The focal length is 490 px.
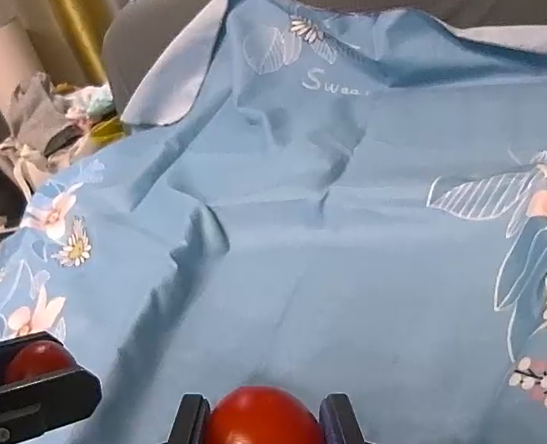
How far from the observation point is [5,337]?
408 millimetres

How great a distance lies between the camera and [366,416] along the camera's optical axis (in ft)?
0.820

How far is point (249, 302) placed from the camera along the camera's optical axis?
354mm

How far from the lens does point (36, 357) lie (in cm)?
14.4

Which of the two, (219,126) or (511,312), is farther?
(219,126)

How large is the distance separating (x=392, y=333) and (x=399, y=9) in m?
0.406

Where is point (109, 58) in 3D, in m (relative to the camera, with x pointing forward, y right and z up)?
(0.761, -0.272, 0.283)

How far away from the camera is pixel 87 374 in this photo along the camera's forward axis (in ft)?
0.462

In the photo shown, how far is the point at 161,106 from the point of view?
28.39 inches

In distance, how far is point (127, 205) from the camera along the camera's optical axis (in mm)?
521

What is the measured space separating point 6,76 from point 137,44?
0.582 metres

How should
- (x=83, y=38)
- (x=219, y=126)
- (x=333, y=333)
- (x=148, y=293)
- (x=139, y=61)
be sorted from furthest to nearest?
(x=83, y=38), (x=139, y=61), (x=219, y=126), (x=148, y=293), (x=333, y=333)

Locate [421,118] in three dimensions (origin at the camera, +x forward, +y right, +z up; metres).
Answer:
(0.499, 0.158, 0.114)

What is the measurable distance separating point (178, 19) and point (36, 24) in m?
0.769

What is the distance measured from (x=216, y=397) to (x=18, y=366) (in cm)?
16.9

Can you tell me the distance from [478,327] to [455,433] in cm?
7.6

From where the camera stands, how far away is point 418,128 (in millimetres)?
479

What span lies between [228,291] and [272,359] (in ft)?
0.269

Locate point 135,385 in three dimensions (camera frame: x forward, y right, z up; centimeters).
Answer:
(30.6, -9.3, -10.9)

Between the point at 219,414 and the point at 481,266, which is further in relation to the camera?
the point at 481,266

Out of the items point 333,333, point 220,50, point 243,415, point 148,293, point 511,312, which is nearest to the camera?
point 243,415

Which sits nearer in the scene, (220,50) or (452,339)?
(452,339)

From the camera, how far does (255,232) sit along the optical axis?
0.408 m
